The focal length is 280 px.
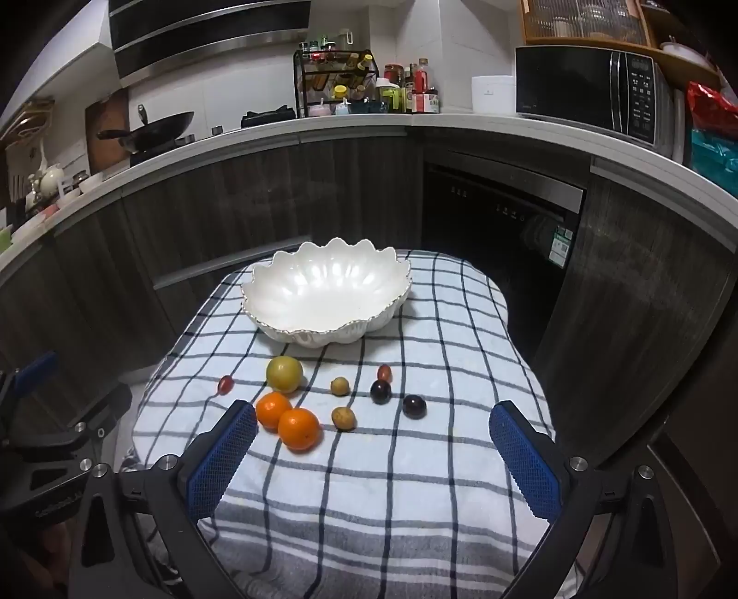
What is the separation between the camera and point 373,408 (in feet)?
1.083

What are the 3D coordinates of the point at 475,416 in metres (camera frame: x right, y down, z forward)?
(0.120, 0.116, 0.306)

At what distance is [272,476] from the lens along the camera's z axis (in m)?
0.254

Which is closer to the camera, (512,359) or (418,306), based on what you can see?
(512,359)

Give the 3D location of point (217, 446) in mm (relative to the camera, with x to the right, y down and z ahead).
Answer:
(-49, 40, 73)

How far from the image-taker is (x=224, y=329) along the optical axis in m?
0.456

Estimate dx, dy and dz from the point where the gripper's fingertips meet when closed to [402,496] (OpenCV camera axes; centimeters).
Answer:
(2.8, 13.9, 10.8)

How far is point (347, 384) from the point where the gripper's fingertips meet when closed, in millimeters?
223

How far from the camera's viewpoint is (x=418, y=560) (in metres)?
0.180

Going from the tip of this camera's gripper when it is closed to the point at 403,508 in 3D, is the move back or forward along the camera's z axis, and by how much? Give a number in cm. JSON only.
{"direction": "forward", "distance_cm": 9.7}

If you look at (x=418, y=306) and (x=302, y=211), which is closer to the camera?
(x=418, y=306)

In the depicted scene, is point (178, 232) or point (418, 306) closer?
point (418, 306)

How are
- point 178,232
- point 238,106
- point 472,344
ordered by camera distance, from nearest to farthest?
1. point 472,344
2. point 178,232
3. point 238,106

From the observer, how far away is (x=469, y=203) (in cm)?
72.9

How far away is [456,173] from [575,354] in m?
0.583

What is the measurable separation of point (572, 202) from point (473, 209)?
327mm

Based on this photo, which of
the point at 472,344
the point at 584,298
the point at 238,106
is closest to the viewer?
the point at 472,344

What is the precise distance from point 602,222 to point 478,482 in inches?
18.86

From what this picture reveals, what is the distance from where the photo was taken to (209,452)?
0.227 feet

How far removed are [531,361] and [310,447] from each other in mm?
625

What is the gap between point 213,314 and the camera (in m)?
0.487

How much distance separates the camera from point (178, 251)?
29.32 inches

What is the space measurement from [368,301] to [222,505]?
0.392 m

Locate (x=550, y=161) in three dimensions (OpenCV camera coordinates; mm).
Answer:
(360, -317, 430)

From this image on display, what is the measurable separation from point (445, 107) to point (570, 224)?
2.431 feet

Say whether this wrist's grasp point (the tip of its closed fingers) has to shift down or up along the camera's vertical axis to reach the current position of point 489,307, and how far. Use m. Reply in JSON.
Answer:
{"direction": "up", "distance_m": 0.055}

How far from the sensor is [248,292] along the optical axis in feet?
1.469
